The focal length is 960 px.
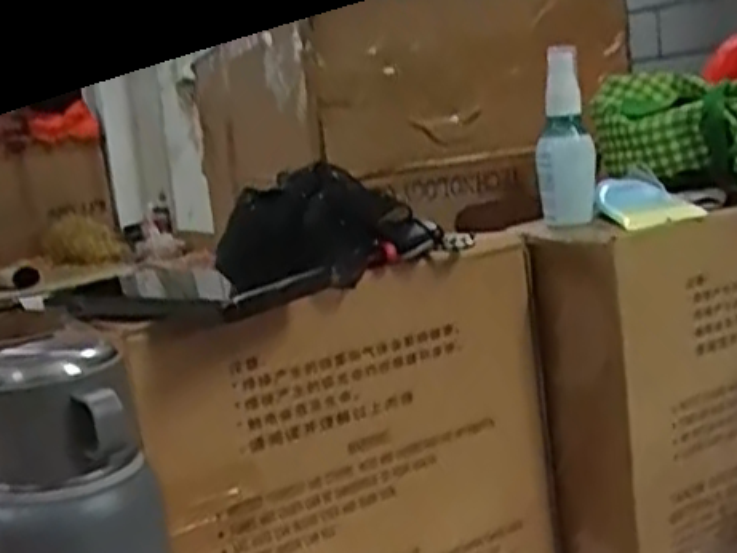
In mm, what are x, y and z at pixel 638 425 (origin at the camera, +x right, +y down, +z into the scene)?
(173, 96, 618)

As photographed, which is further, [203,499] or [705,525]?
[705,525]

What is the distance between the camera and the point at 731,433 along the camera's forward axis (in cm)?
67.2

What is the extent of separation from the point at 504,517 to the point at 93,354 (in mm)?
330

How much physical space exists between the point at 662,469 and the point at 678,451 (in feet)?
0.060

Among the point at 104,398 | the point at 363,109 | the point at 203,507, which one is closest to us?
the point at 104,398

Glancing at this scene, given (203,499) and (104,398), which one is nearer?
(104,398)

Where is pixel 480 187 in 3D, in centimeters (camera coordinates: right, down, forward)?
(10.0, -7.9, 86.3)

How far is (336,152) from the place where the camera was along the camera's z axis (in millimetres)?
829

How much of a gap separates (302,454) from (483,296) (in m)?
0.157

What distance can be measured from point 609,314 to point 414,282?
0.408 ft

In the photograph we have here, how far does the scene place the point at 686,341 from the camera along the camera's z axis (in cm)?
63.9

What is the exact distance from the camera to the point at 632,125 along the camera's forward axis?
0.734 metres

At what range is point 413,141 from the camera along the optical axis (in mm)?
852

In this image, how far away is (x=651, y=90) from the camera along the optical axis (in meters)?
0.759

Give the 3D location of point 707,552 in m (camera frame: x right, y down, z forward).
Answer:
(0.234, 0.190, 0.666)

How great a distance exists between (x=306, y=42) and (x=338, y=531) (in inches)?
16.65

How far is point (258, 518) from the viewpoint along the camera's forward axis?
56.2 centimetres

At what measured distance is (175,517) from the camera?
1.733 ft

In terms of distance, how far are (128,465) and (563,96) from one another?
1.247 ft

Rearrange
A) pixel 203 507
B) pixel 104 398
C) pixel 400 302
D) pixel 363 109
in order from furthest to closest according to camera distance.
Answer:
1. pixel 363 109
2. pixel 400 302
3. pixel 203 507
4. pixel 104 398

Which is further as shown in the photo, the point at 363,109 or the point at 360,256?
the point at 363,109

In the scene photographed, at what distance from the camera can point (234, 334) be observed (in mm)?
531
